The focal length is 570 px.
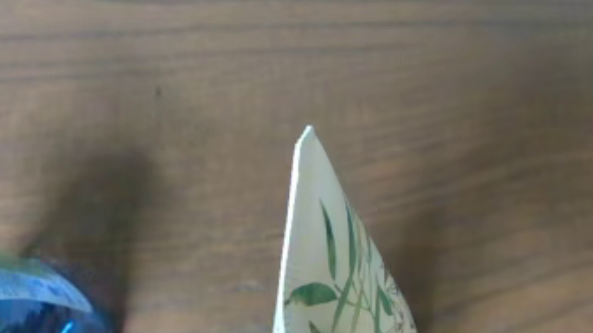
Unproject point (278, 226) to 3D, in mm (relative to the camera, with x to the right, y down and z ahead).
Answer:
(-9, 31, 294)

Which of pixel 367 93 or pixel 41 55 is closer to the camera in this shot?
pixel 367 93

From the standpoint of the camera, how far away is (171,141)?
1.061 feet

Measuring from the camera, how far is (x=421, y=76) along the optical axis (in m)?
0.304

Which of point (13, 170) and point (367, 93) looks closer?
point (367, 93)

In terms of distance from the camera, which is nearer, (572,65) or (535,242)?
(535,242)

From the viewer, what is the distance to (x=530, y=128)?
28.3 centimetres

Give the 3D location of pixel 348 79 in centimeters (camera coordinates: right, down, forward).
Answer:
(2.9, -4.7, 31.3)

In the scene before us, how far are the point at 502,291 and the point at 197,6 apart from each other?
23.8 cm

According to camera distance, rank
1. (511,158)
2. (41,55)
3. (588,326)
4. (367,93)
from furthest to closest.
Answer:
(41,55), (367,93), (511,158), (588,326)

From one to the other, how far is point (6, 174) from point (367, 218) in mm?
214

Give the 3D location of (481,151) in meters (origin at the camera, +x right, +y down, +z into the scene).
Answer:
(0.094, -0.007, 0.284)

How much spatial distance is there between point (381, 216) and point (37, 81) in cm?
22.8

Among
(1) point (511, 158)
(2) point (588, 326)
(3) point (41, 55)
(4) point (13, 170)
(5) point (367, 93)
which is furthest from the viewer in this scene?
(3) point (41, 55)

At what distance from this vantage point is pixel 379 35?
318 mm

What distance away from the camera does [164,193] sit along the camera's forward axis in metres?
0.314

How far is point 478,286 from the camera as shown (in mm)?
263

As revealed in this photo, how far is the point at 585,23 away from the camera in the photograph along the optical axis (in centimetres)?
29.5

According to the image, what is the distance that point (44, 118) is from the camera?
1.138 ft

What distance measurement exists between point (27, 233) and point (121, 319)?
0.079m

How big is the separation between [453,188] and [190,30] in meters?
0.181

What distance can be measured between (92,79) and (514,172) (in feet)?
0.814

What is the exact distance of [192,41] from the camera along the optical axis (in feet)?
1.123
